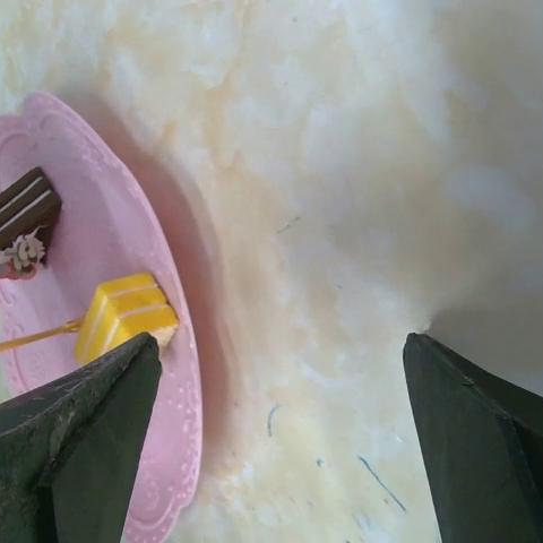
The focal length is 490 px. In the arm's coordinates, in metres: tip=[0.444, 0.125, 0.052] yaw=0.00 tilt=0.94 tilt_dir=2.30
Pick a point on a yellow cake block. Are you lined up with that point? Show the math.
Yellow cake block: pixel (123, 317)
Spot straight below the gripper: (346, 319)
Gap right in the image ≈ -0.102 m
Gap up in the image ≈ -0.014 m
Image right, in the arm's axes = (cos(yaw), sin(yaw)) = (cos(0.00), sin(0.00)) = (1.000, 0.000)
Image up, in the arm's axes = (-sin(yaw), cos(yaw)) = (0.000, 1.000)
Move = gap right × image right + gap up × image up = -0.102 × (1.000, 0.000) + (-0.014) × (0.000, 1.000) = (-0.102, -0.014) m
Target = tip + move = (0.444, 0.125) + (-0.102, -0.014) = (0.342, 0.111) m
Length of the move = √((-0.102)² + (-0.014)²) = 0.103 m
Lined up (within 0.02 m)? 0.103 ≥ 0.02, so no
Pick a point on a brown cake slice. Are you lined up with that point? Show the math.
Brown cake slice: pixel (5, 221)
Spot straight below the gripper: (346, 319)
Gap right in the image ≈ -0.229 m
Gap up in the image ≈ 0.020 m
Image right, in the arm's axes = (cos(yaw), sin(yaw)) = (cos(0.00), sin(0.00)) = (1.000, 0.000)
Image up, in the arm's axes = (-sin(yaw), cos(yaw)) = (0.000, 1.000)
Move = gap right × image right + gap up × image up = -0.229 × (1.000, 0.000) + 0.020 × (0.000, 1.000) = (-0.229, 0.020) m
Target = tip + move = (0.444, 0.125) + (-0.229, 0.020) = (0.215, 0.145) m
Length of the move = √((-0.229)² + 0.020²) = 0.230 m
Lined up (within 0.02 m)? 0.230 ≥ 0.02, so no
